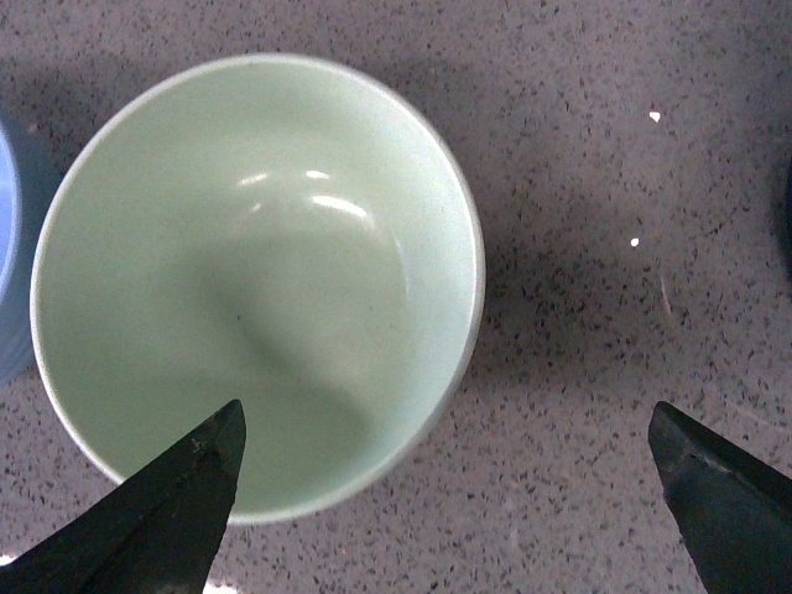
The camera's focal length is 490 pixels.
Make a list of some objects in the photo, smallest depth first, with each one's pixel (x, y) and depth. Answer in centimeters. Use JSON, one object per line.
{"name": "blue cup", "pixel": [29, 178], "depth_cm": 15.1}
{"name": "light green bowl", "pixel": [288, 238], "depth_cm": 18.8}

